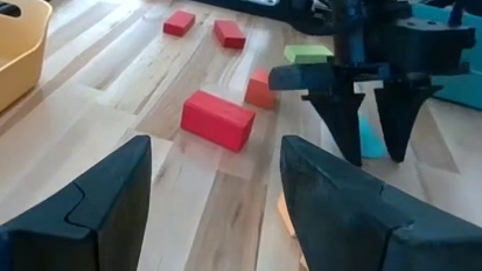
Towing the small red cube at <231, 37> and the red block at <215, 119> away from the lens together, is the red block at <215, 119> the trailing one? Yes
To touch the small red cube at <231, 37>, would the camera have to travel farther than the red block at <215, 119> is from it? Yes
